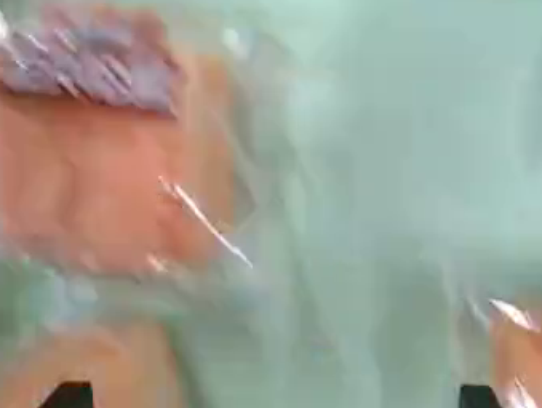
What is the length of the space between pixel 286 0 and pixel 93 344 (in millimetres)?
141

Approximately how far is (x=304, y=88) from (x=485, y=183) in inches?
3.04

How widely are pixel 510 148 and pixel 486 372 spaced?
0.303 feet

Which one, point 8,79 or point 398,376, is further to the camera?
point 398,376

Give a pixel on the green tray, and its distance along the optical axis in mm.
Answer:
(357, 119), 231 mm

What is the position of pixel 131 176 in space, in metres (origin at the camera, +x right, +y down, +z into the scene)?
(-0.043, -0.009, 0.198)

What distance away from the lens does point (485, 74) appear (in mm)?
221

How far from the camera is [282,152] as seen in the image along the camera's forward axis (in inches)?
9.34

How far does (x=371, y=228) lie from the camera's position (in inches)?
9.46

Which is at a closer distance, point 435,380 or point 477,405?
point 477,405

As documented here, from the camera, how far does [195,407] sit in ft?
0.88

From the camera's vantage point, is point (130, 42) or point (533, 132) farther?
point (533, 132)

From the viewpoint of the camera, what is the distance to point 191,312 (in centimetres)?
25.7

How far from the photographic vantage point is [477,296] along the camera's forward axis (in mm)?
242

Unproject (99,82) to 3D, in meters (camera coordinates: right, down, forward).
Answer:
(-0.052, -0.037, 0.192)

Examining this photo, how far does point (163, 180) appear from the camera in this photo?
0.20 meters

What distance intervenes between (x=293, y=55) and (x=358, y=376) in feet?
0.43

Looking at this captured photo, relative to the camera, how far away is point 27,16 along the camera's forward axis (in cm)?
23.6
